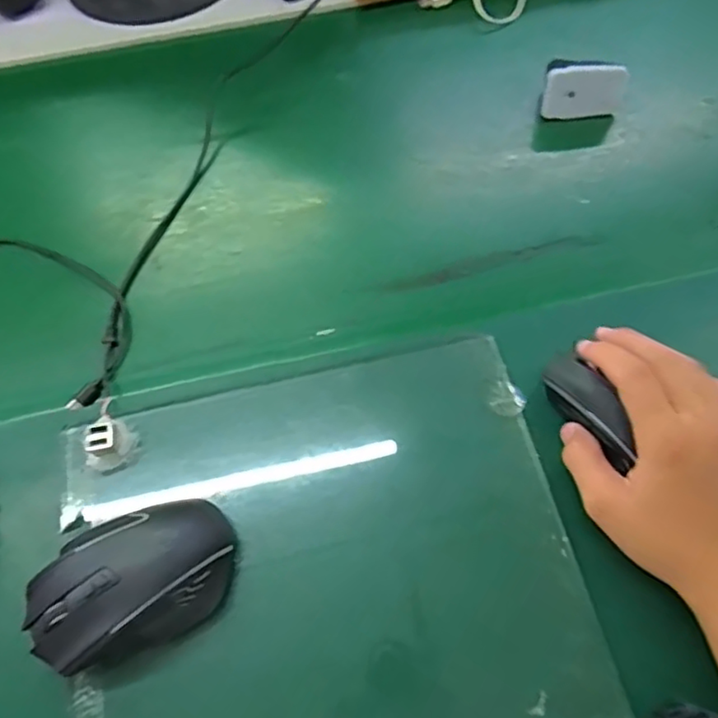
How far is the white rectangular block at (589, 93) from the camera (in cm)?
55.3
